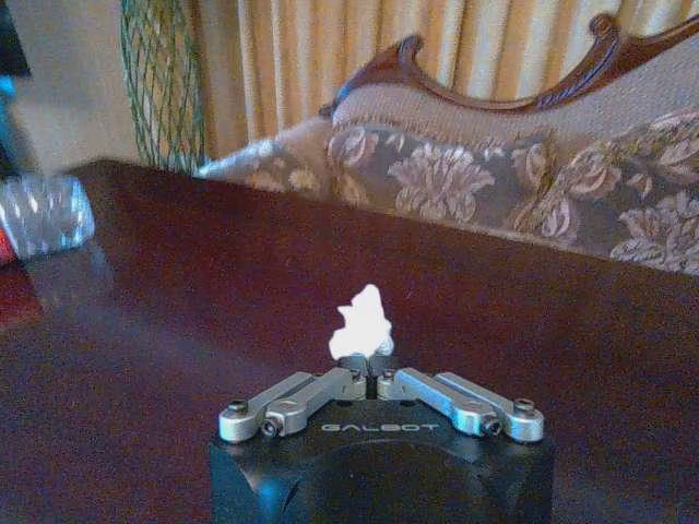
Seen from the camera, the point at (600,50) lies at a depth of 126.0 centimeters.
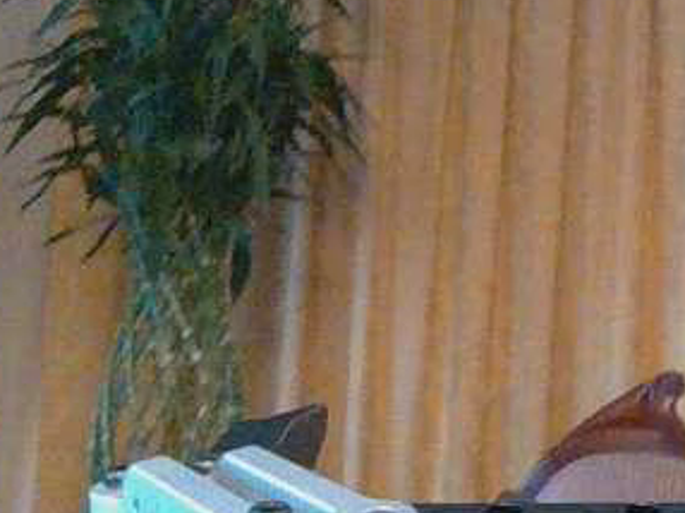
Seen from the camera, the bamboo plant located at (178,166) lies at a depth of 198.0 centimeters.
